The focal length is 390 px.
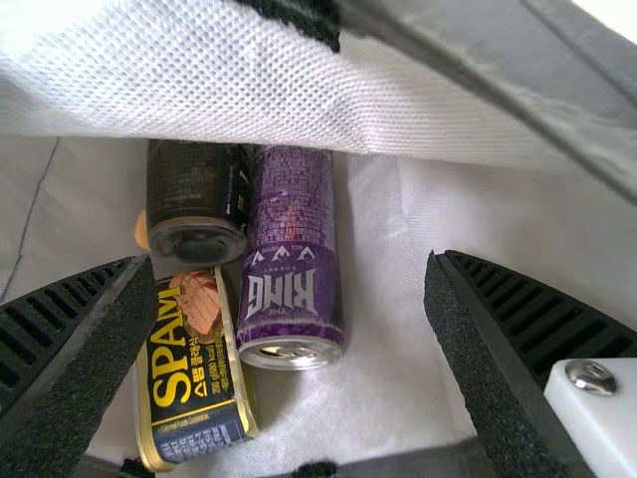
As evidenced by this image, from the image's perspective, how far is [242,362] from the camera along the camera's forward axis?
200 mm

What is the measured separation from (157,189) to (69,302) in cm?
15.4

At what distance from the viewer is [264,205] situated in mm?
229

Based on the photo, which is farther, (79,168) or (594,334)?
(79,168)

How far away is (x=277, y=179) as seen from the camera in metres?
0.235

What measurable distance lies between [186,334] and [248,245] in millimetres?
59

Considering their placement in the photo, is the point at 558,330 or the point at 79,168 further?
the point at 79,168

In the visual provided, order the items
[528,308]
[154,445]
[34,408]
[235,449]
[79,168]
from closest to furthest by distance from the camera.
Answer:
1. [34,408]
2. [528,308]
3. [154,445]
4. [235,449]
5. [79,168]

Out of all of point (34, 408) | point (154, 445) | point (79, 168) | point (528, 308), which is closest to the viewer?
point (34, 408)

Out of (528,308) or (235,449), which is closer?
(528,308)

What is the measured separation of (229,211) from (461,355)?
0.169 metres

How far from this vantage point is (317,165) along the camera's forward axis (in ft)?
0.785

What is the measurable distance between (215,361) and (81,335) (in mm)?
122

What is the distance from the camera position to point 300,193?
0.226m

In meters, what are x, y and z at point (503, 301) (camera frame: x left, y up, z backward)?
(-0.042, -0.014, -0.090)

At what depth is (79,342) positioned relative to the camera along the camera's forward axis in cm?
7.7

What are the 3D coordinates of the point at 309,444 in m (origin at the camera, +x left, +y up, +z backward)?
(0.005, -0.111, -0.209)

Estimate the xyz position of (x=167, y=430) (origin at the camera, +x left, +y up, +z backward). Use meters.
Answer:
(0.070, -0.089, -0.179)

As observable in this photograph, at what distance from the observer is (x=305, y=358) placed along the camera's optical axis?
21.0cm

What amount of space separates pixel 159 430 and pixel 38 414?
5.30 inches

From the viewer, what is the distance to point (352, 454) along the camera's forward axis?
19.9 centimetres

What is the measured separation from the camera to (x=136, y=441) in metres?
0.180

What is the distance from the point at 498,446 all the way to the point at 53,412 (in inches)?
3.11
